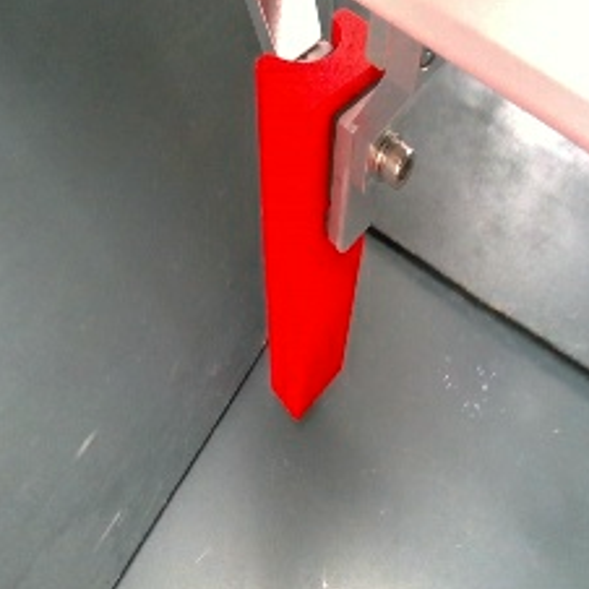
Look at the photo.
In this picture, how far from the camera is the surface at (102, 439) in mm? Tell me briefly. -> I'd say 204 mm.
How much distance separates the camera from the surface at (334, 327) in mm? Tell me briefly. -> About 202 mm from the camera.
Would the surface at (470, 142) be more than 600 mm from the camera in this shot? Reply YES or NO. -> NO
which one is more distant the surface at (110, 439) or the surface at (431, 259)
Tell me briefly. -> The surface at (431, 259) is further.
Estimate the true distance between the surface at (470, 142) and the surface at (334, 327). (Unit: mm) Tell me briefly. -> It's about 158 mm.
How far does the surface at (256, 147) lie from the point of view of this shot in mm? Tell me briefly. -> The depth is 262 mm.
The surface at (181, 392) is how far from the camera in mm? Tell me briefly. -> Close to 230 mm.
